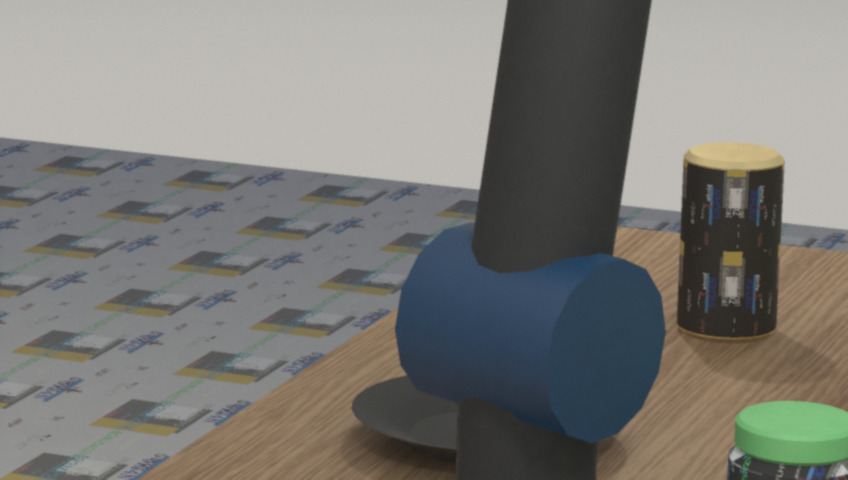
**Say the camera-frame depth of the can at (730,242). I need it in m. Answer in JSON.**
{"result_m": 2.04}

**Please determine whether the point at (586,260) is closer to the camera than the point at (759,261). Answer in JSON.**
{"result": true}

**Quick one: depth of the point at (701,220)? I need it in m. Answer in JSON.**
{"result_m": 2.04}

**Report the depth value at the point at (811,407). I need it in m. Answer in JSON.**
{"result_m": 1.56}

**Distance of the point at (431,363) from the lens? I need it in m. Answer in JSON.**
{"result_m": 1.52}

